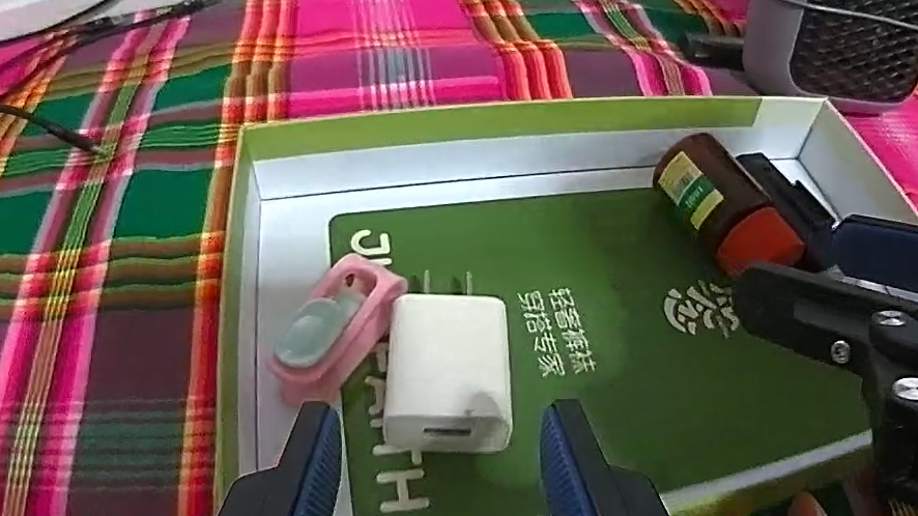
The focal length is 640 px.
In Hebrew reading order, which of the white charger or the pink clip would be read last? Answer: The pink clip.
If a tool sweeps the white charger leftward in the camera image, does the white charger get closer to the pink clip? Answer: Yes.
